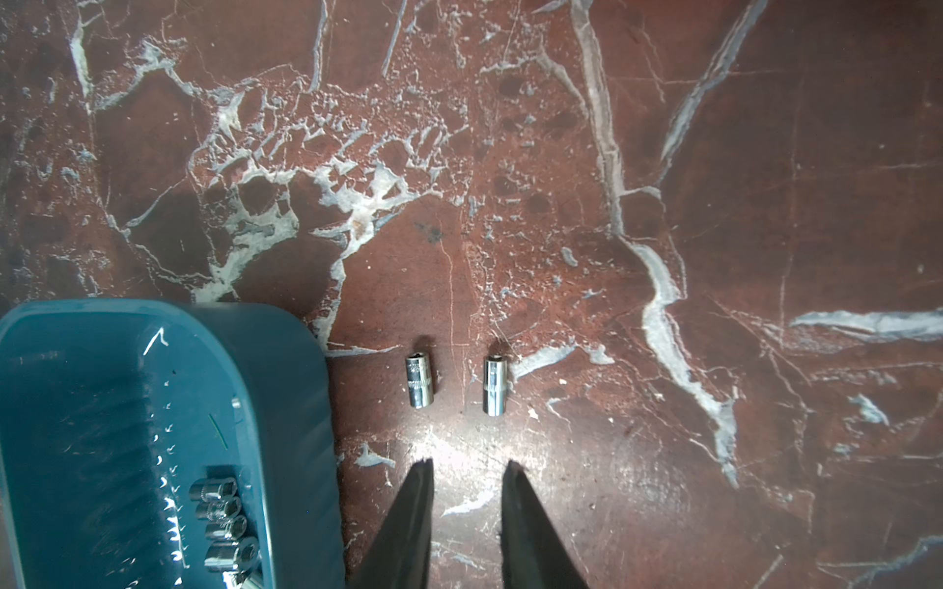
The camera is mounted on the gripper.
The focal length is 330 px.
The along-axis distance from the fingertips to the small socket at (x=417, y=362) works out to 74 mm.
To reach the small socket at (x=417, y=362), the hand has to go left.
